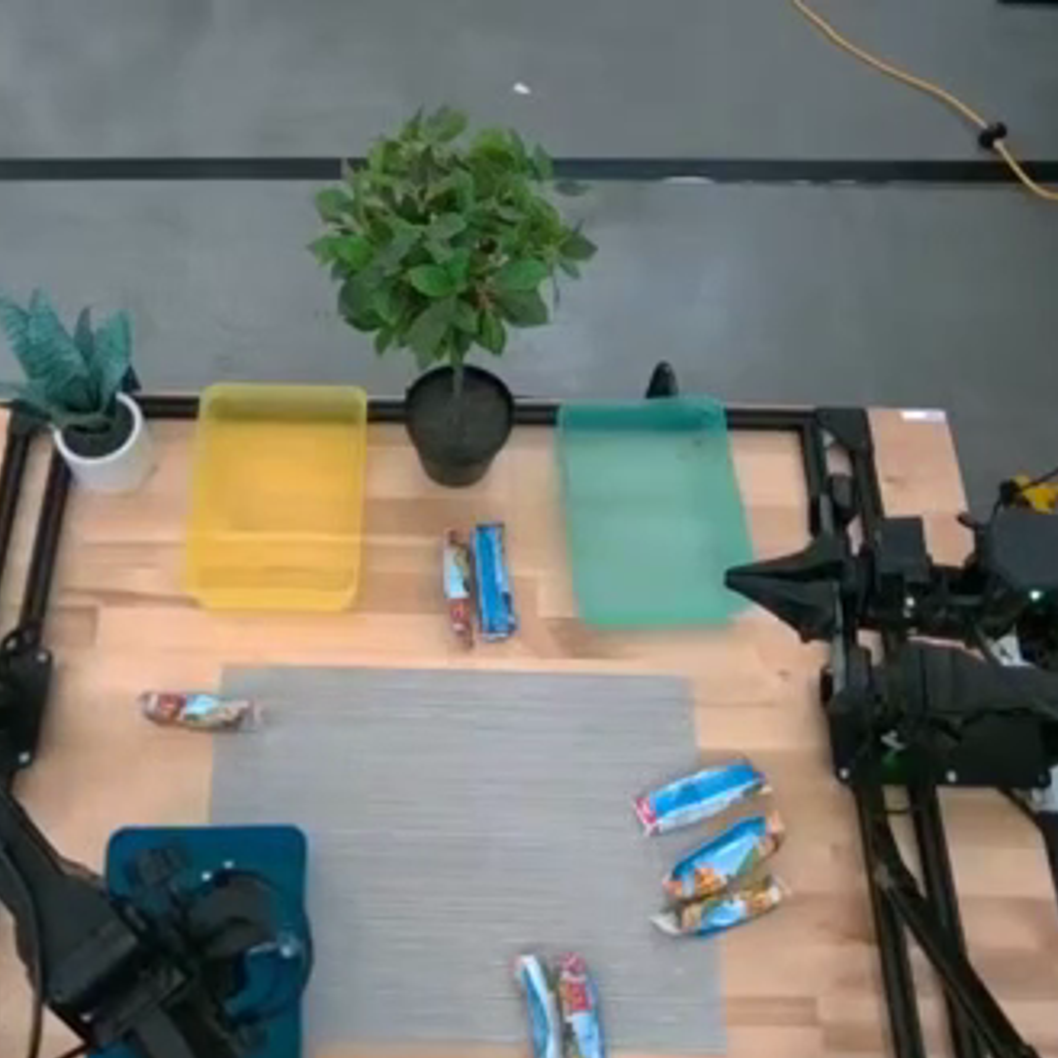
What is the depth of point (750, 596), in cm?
78.3
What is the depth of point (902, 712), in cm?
92.2
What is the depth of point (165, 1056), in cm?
65.5
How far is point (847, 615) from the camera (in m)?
0.755
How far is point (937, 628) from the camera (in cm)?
76.0
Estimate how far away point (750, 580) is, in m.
0.774
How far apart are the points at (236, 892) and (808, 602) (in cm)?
47.9
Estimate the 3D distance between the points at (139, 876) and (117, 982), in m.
0.177
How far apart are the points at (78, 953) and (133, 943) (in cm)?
3.3
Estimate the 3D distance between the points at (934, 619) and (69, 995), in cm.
64.9
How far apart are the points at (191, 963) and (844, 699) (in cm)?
50.8
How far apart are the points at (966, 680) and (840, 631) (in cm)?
22.6
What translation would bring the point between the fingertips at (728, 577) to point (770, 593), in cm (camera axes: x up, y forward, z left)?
-1.2, -1.6, -2.7
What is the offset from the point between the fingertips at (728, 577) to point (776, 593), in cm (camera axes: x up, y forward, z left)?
-1.2, -1.8, -3.1
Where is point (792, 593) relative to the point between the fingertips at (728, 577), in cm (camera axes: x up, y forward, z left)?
-1.2, -2.0, -4.2
